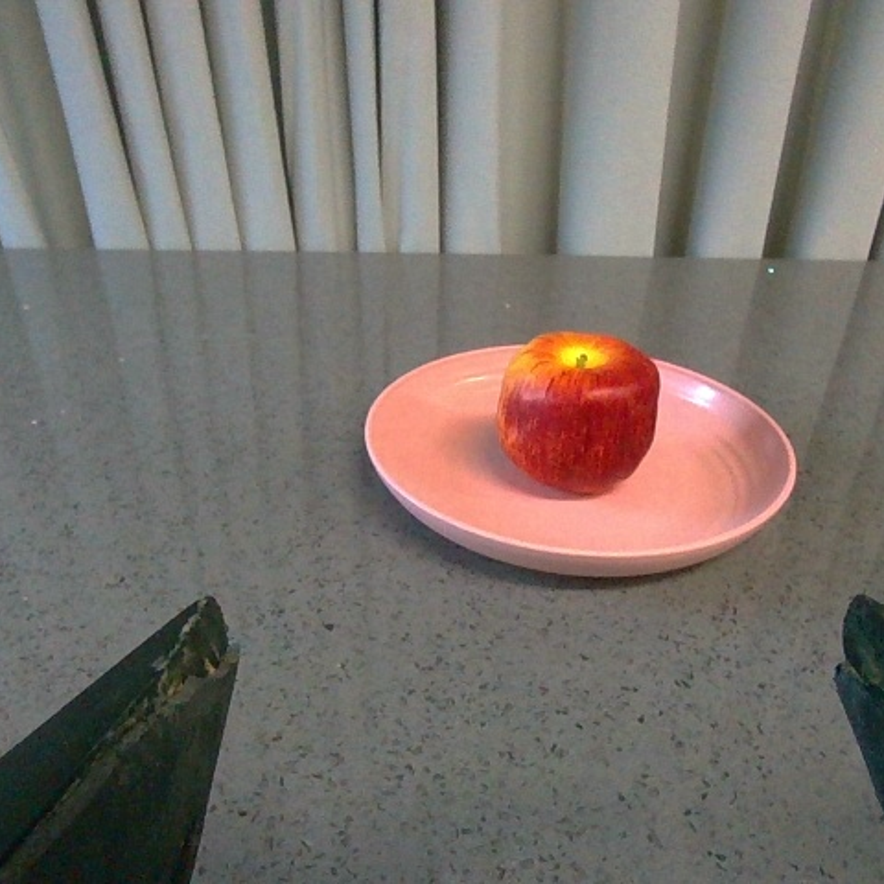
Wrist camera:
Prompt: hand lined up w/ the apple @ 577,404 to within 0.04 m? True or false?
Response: False

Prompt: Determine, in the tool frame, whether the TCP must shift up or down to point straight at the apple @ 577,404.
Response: Down

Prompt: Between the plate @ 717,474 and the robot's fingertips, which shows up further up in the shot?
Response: The plate @ 717,474

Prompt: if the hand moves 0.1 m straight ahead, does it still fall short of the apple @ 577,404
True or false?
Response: True

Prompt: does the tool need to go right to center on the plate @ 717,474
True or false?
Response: True

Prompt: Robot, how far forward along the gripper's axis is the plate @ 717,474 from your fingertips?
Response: 0.220 m

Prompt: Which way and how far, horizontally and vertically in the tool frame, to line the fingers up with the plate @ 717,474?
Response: Right: 0.116 m, down: 0.114 m

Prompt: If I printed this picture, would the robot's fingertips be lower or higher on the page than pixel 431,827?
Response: Higher

